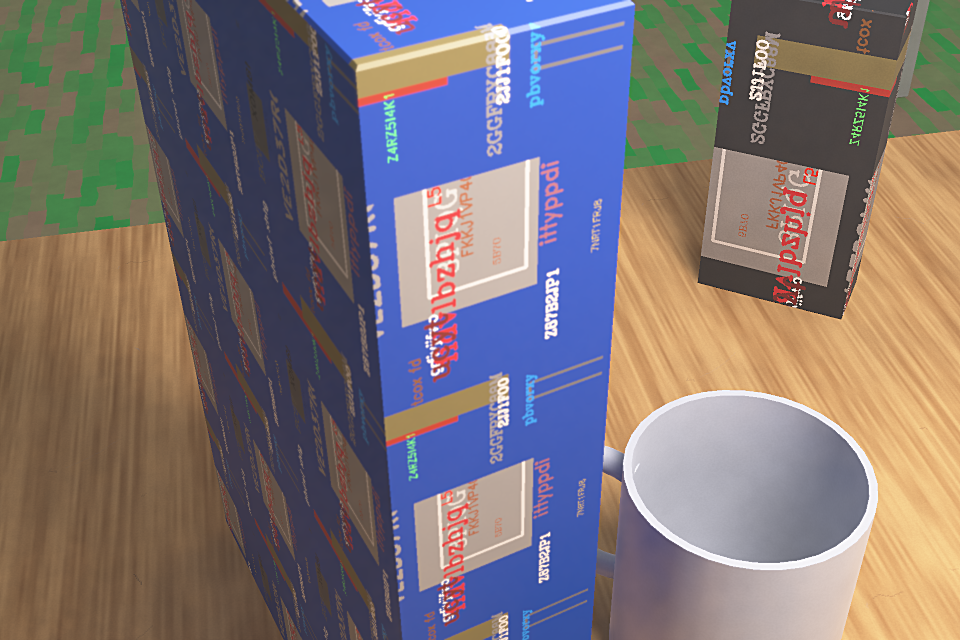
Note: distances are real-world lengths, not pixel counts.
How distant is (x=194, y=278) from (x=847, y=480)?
0.824ft

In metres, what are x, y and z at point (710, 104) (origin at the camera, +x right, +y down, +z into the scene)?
(0.400, -0.374, 2.136)

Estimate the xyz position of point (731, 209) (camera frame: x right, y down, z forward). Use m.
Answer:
(0.135, -0.059, 0.661)

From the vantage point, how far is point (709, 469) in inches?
19.67

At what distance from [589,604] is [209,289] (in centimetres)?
16.7

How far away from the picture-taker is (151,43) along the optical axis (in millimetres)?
378

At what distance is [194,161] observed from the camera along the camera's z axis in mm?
373

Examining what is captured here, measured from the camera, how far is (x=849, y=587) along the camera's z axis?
0.44 meters

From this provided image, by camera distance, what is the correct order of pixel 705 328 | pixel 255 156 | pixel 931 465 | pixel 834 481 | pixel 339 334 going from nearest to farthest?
pixel 339 334 → pixel 255 156 → pixel 834 481 → pixel 931 465 → pixel 705 328

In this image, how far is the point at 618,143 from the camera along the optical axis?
0.837ft

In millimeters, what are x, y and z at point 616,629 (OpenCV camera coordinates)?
(54, 122, 483)

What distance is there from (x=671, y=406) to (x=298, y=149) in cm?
24.5

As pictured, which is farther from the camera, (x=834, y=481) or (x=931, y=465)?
(x=931, y=465)

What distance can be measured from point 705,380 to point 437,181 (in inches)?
16.45

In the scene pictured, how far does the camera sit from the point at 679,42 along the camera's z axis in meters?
2.33

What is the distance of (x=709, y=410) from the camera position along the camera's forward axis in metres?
0.48

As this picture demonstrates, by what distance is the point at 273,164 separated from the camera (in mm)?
288

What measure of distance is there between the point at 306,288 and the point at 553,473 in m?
0.08

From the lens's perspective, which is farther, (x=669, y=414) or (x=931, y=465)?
(x=931, y=465)

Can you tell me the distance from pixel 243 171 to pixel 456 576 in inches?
4.61

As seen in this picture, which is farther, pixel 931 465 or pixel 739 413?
pixel 931 465

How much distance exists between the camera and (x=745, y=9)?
593mm

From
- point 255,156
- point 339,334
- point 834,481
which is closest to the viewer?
point 339,334
